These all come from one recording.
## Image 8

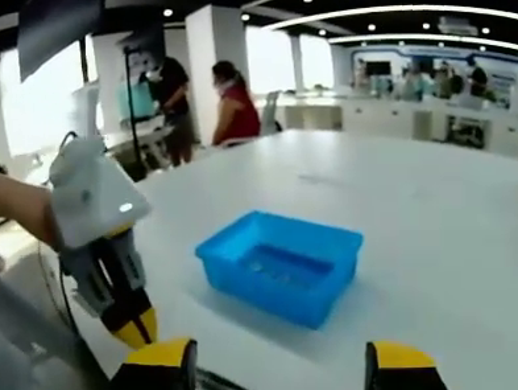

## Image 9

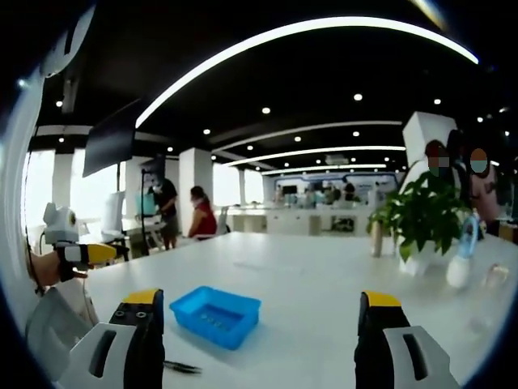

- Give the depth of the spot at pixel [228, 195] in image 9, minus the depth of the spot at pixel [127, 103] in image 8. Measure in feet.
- 11.0 feet
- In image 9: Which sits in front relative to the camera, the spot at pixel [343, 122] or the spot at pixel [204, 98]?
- the spot at pixel [204, 98]
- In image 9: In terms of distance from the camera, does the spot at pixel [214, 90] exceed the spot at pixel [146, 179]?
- yes
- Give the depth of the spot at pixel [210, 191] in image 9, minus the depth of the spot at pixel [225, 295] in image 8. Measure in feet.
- 13.5 feet
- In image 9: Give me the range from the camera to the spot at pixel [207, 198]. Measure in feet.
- 6.9 feet
